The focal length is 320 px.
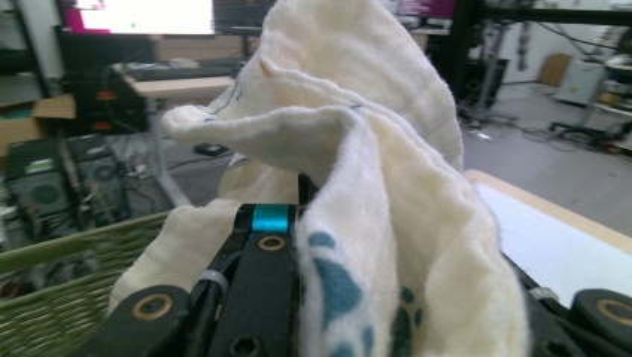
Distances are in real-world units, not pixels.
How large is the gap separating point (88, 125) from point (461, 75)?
2.328 metres

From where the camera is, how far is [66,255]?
28.0cm

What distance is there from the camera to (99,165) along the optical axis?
1381 mm

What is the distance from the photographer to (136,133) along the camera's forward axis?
232.2 centimetres

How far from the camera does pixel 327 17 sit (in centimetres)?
13.0

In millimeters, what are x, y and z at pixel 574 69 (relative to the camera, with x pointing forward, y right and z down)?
(3870, 3141, -1311)

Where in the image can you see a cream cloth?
[358, 149]

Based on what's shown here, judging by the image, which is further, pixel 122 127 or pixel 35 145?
pixel 122 127

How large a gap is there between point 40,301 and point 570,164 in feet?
10.225

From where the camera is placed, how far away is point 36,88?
2.200 metres

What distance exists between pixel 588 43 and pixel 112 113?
4.744 meters

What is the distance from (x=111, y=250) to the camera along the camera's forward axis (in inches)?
11.85

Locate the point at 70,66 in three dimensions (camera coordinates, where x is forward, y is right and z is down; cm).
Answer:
(223.2, -170.3, -77.7)

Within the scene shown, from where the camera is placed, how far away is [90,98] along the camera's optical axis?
2.194m

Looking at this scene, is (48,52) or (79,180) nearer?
(79,180)

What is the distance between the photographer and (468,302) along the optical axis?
0.061m

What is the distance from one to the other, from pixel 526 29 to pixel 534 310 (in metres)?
3.951

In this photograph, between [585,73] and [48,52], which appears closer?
[48,52]
